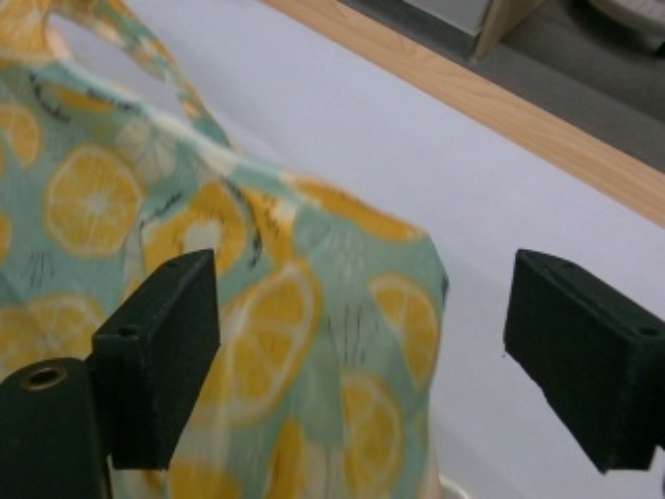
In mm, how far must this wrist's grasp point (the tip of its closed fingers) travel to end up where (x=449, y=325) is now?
156

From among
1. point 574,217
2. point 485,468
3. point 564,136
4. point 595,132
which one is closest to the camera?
point 485,468

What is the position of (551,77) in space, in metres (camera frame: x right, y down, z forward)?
(0.666, -0.522, 1.377)

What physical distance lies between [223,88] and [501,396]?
28.4cm

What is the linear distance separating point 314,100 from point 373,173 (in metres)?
0.082

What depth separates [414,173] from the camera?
12.27 inches

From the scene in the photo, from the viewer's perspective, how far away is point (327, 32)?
1.363 ft

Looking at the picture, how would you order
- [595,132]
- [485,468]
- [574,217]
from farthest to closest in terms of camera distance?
[595,132], [574,217], [485,468]

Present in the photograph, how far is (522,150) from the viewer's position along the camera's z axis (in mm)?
333

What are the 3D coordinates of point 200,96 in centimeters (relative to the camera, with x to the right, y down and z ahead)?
(-9.8, -11.3, 33.2)

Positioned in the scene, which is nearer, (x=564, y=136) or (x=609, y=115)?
(x=564, y=136)

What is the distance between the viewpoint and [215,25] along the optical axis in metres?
0.386

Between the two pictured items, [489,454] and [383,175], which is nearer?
[489,454]

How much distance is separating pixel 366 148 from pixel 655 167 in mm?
1230

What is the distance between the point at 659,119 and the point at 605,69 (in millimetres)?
236

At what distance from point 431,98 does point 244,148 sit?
15.3cm

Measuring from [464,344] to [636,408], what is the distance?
0.598ft

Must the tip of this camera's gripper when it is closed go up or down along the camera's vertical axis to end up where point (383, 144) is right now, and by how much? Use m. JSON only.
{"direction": "up", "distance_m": 0.082}

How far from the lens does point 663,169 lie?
3.955ft

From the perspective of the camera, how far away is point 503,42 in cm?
146.1

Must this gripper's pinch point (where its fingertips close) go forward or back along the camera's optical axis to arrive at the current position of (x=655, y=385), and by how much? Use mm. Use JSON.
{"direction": "back", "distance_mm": 44}

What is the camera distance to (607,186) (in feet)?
1.111

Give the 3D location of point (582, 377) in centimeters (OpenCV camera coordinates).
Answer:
(4.3, 2.2, 7.8)

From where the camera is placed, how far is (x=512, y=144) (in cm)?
33.6

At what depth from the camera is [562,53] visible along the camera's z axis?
145.0cm

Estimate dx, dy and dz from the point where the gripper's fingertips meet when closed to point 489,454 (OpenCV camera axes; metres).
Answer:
(0.069, 0.092, 0.106)

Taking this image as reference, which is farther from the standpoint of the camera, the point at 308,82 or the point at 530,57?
the point at 530,57
